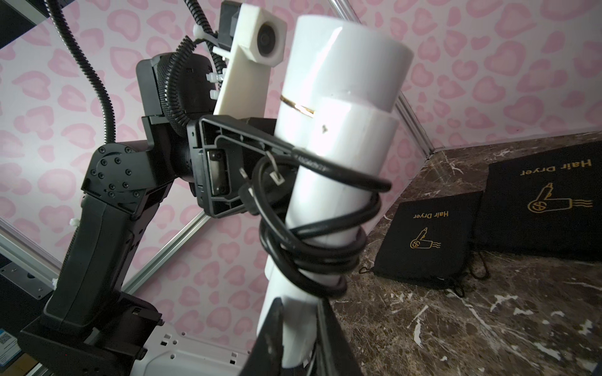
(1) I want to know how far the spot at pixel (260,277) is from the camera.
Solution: About 66.5 cm.
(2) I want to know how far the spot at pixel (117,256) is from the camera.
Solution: About 24.0 cm.
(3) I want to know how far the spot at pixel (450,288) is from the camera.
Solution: About 39.6 cm.
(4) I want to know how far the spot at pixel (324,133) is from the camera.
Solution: About 7.5 cm.
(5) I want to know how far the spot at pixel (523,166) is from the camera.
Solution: About 45.6 cm.
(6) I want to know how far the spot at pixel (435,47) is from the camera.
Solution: About 57.1 cm.
